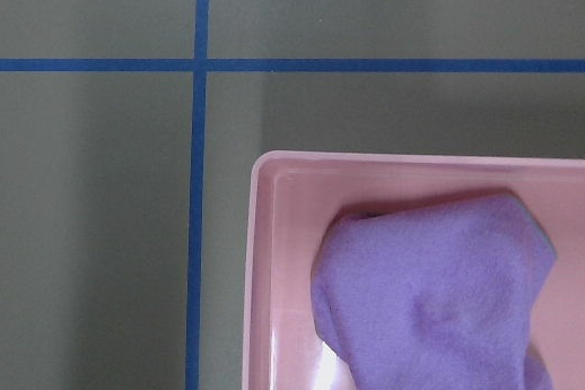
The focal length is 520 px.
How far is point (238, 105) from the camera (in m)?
0.404
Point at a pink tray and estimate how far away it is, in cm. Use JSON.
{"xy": [302, 190], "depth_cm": 39.1}
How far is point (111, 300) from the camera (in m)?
0.401
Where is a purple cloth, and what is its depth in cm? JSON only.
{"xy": [425, 292], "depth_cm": 36.1}
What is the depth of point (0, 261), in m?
0.409
